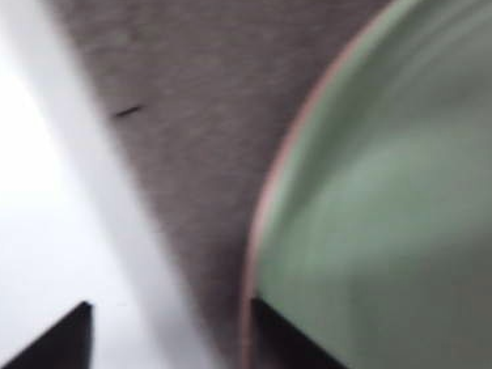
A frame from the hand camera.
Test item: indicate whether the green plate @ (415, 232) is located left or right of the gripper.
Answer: Right, I think.
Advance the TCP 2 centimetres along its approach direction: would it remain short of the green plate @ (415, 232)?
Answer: Yes
